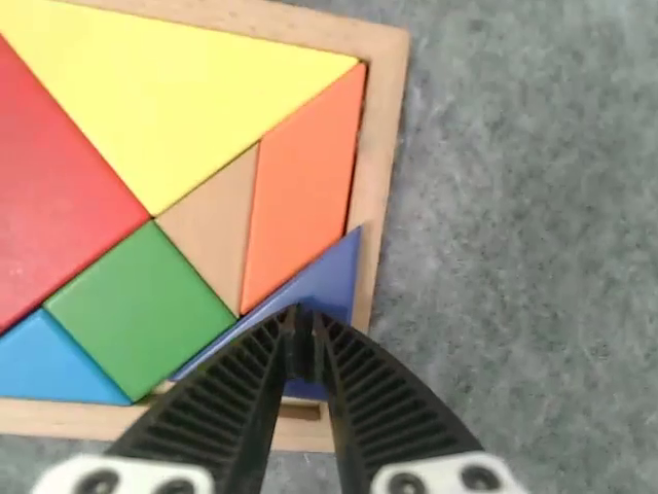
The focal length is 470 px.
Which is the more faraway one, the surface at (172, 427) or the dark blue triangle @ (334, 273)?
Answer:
the dark blue triangle @ (334, 273)
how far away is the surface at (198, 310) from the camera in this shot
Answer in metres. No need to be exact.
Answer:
around 0.13 metres
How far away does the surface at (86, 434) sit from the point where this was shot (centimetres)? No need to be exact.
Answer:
around 13 centimetres
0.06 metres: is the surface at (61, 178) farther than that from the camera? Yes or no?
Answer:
yes
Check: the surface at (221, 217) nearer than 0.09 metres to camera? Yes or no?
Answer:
no
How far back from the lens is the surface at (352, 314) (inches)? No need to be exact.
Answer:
around 5 inches
